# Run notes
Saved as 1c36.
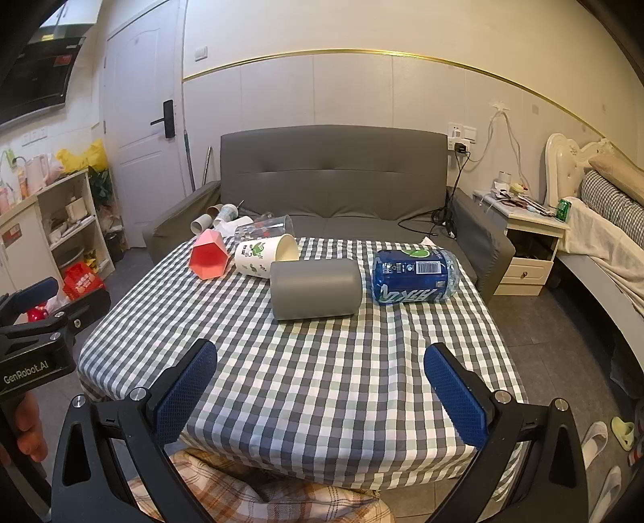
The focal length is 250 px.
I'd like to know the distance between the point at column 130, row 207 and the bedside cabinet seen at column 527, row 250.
2705 mm
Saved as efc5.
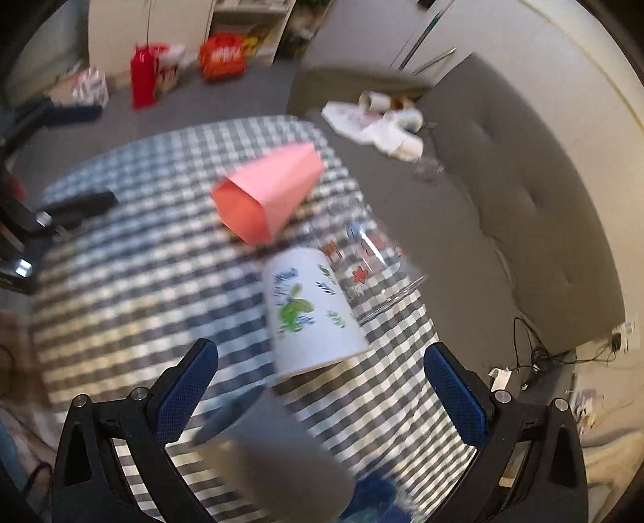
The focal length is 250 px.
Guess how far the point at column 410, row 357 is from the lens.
233 mm
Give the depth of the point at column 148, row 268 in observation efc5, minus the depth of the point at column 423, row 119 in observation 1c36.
-838 mm
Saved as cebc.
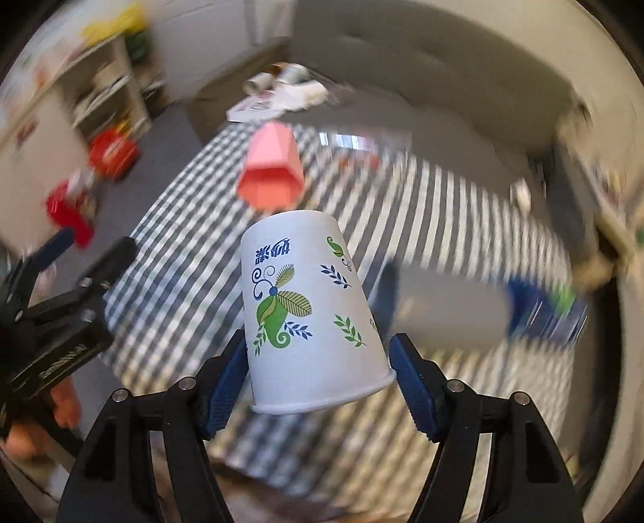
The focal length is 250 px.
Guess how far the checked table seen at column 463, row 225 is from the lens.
257 mm
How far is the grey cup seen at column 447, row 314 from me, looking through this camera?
147 mm
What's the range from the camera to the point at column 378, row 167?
230 mm
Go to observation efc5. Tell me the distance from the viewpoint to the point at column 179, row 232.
196 mm
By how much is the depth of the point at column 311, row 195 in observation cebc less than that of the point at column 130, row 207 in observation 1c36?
1212 mm
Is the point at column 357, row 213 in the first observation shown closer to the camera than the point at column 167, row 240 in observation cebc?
no
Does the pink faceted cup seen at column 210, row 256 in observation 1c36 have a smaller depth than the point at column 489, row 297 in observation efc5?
yes
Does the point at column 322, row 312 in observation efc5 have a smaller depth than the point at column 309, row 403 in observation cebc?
no
